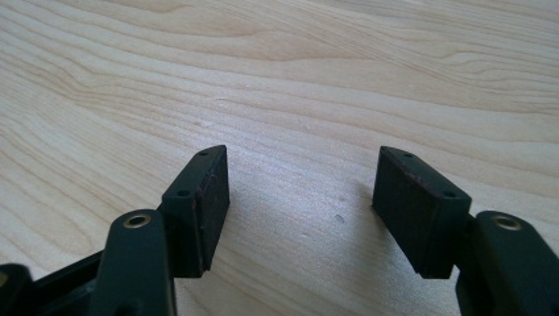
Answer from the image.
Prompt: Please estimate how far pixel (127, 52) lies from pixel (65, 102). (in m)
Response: ~0.039 meters

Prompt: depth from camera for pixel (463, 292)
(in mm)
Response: The camera is 63 millimeters from pixel (463, 292).

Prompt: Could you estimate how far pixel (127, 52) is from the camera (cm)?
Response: Around 14.7 centimeters.

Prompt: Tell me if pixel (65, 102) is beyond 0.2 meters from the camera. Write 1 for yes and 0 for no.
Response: 0

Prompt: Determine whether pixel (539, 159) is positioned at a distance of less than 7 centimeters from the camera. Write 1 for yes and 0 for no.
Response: 0

